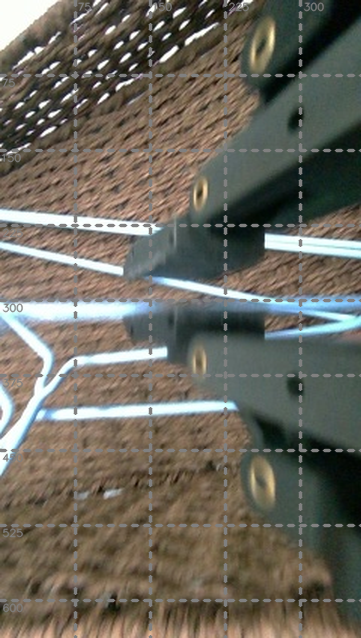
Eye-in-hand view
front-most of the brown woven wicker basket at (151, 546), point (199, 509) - The brown woven wicker basket at (151, 546)
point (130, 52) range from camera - 19.2 cm
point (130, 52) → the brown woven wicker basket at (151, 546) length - 25.2 cm
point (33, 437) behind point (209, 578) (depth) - 14.0 cm
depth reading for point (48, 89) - 19.9 cm
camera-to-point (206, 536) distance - 10.8 cm
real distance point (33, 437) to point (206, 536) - 16.1 cm
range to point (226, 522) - 11.4 cm
